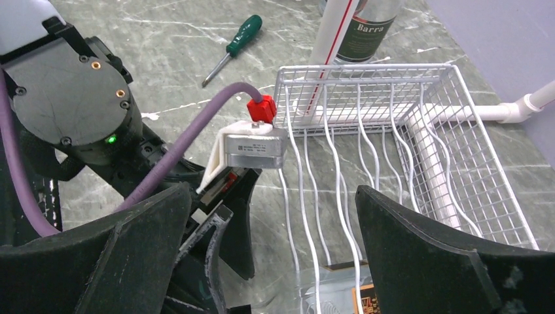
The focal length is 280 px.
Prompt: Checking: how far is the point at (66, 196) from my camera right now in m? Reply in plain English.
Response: The point at (66, 196) is at a depth of 0.349 m.

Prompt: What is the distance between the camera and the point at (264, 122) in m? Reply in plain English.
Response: The camera sees the point at (264, 122) at a depth of 0.216 m.

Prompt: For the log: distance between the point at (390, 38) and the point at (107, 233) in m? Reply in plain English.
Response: The real-world distance between the point at (390, 38) and the point at (107, 233) is approximately 0.575 m.

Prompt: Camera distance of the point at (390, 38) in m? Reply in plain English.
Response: From the look of it, the point at (390, 38) is 0.536 m from the camera.

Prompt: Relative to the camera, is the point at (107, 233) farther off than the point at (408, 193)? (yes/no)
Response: No

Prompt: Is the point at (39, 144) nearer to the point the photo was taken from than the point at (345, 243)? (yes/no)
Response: Yes

